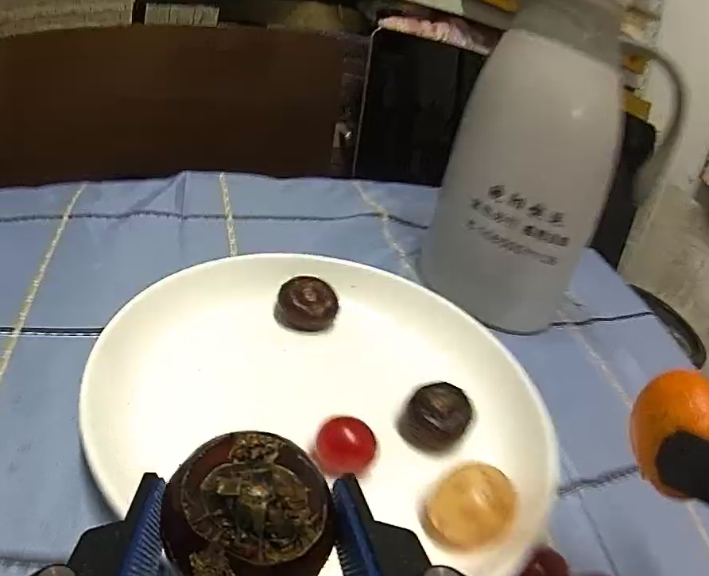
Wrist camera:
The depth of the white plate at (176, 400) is 247 millimeters.
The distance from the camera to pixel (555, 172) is 339 millimeters.
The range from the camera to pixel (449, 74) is 1091 millimeters.
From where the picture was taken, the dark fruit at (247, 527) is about 90 millimeters away.
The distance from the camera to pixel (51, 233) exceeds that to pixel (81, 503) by 188 millimeters.
